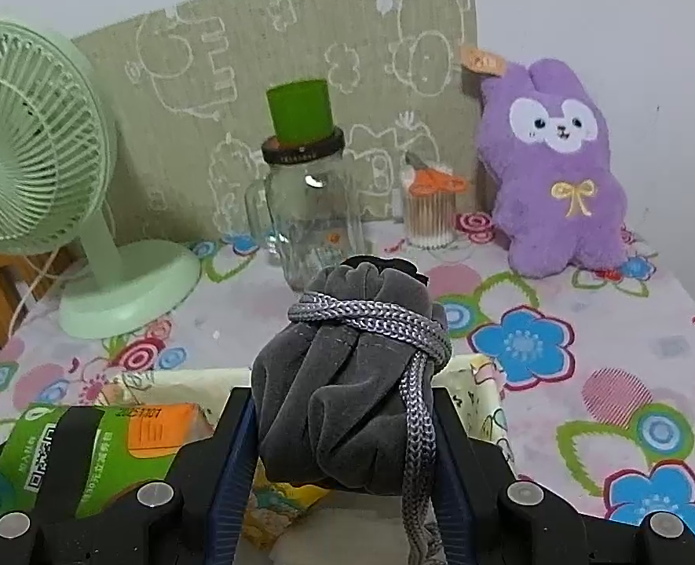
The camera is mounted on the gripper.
The z-distance from the camera to point <217, 92> is 48.6 centimeters.
Ranking point <277, 518> and point <646, 215> by depth, the farther comes out as point <646, 215>.
Seen from the camera, point <553, 166> lies at a depth of 39.4 centimeters.
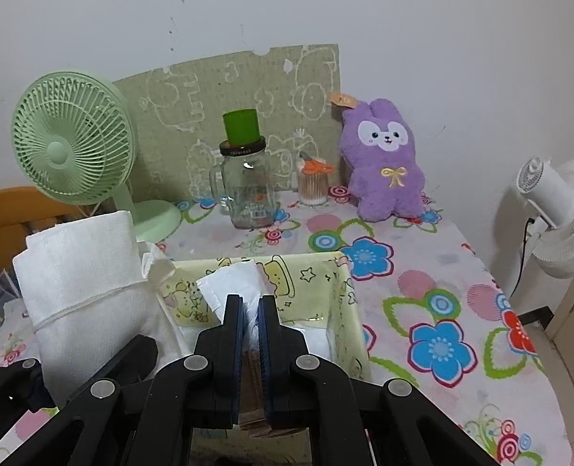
The z-distance from the camera to point <263, 225> is 48.0 centimeters.
Ranking point <453, 135> and point <294, 447> by depth, the farther comes out as point <453, 135>.
Seen from the camera, point <362, 197> lies at a depth of 46.8 centimeters.
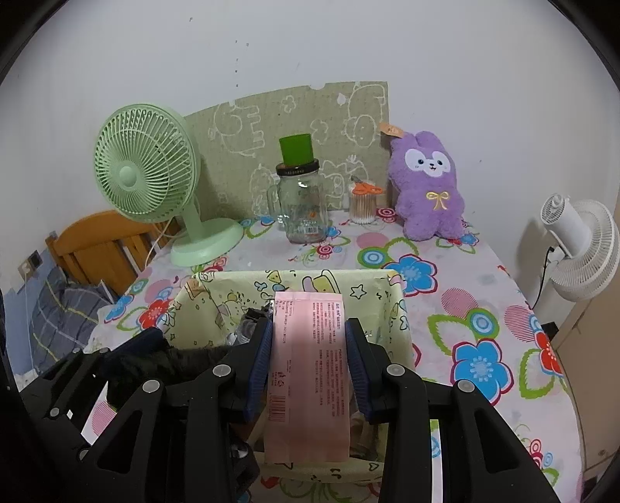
The z-distance from the camera to point <186, 324> is 19.7 centimeters.
Ranking point <246, 212> and point <339, 255> by depth, the farther comes out as point <246, 212>.
Seen from the camera, point <429, 177> lies at a depth of 35.0 centimeters.
